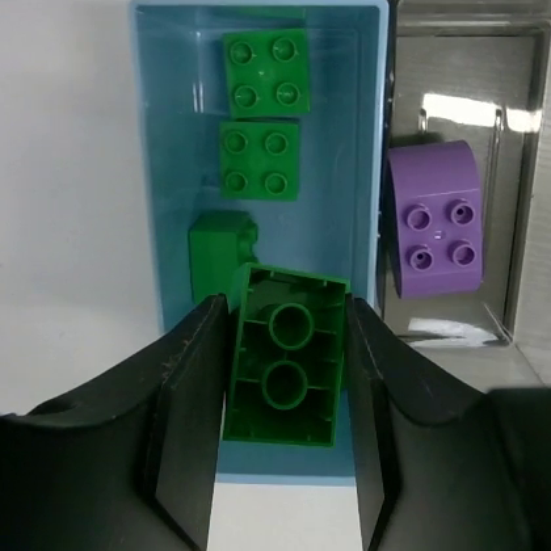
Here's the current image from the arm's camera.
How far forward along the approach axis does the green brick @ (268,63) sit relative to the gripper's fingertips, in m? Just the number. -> 0.10
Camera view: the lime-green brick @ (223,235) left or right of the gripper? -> left
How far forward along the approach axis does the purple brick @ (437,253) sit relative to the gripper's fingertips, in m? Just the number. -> 0.04
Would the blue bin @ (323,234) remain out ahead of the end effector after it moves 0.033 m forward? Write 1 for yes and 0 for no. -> 1
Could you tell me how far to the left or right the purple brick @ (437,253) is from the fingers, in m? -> right: 0.06
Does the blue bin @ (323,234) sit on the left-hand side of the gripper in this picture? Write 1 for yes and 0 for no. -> 0
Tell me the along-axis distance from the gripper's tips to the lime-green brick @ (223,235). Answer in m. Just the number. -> 0.05
